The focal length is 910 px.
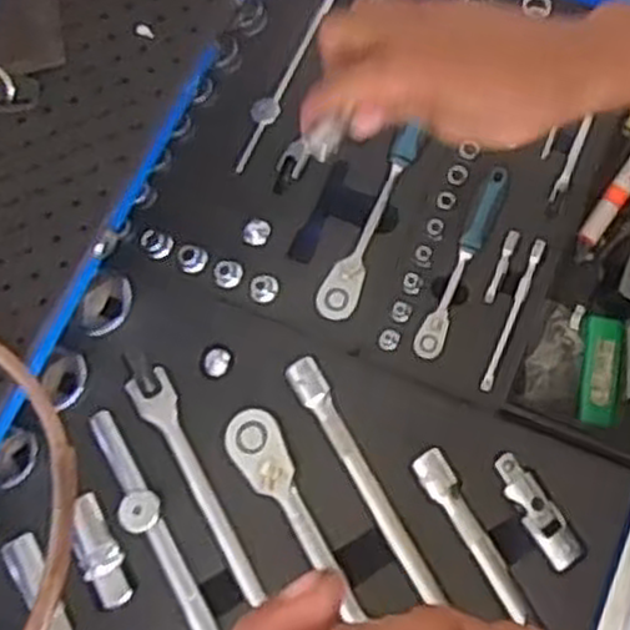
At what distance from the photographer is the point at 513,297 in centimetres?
57.2

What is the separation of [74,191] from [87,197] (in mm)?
10

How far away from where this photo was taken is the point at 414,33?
17.79 inches

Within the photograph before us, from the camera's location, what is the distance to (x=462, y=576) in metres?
0.545

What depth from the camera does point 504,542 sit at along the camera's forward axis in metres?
0.547

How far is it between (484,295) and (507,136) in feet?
0.461

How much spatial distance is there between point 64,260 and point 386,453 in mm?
217

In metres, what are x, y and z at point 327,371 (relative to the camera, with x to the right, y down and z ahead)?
(0.009, 0.034, 0.586)

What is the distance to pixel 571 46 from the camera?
443mm

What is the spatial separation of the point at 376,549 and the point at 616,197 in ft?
0.872

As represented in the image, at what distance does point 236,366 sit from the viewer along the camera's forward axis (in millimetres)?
600

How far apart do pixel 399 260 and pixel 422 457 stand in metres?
0.123

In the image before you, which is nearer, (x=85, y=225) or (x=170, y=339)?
(x=85, y=225)

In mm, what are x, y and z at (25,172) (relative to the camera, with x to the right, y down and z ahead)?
(-165, -85, 562)

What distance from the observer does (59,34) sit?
57.6 centimetres

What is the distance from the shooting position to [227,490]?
588 mm

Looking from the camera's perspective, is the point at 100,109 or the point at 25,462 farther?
the point at 25,462

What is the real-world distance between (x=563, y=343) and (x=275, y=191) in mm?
216

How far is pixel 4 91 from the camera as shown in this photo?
0.567 m

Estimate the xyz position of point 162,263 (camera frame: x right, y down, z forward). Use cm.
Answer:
(-9.6, -3.5, 62.0)
